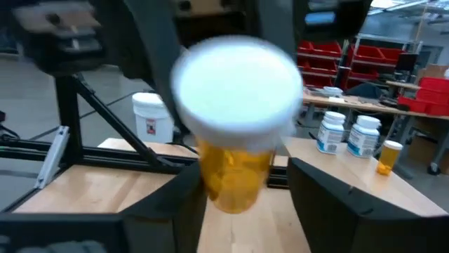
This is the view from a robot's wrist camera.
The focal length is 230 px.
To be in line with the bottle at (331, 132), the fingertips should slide twenty-one centimetres to the right.
